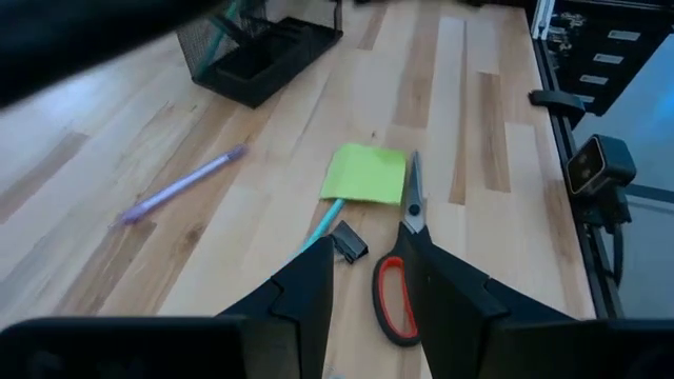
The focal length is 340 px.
What's the distance from my viewpoint to the spot at pixel (313, 291)?
A: 13.3 centimeters
B: 7.0 centimeters
-> B
Need depth of the spot at pixel (579, 290) from the camera.
A: 27.0 centimeters
B: 58.3 centimeters
-> A
What is the distance between the camera and the spot at pixel (40, 288)?
A: 14.0 centimeters
B: 7.5 centimeters
C: 49.1 centimeters
D: 26.2 centimeters
-> D
How far is it from the spot at pixel (40, 288) over to the spot at pixel (10, 200)?
A: 6.3 centimeters
B: 11.3 centimeters
C: 20.3 centimeters
-> B
Tell me if the spot at pixel (367, 146) is nearer to the camera than 80 centimeters.
A: No
B: Yes
-> B
Now find how far the spot at pixel (367, 146) is from the spot at pixel (313, 291).
A: 17.0 centimeters
B: 30.9 centimeters
-> B
Determine the distance from the spot at pixel (177, 211) to the spot at pixel (579, 290).
A: 34.9 centimeters
B: 19.7 centimeters
C: 61.7 centimeters
-> A
Camera-to-spot at pixel (177, 211) range?
A: 45.1 centimeters
B: 31.1 centimeters
-> B
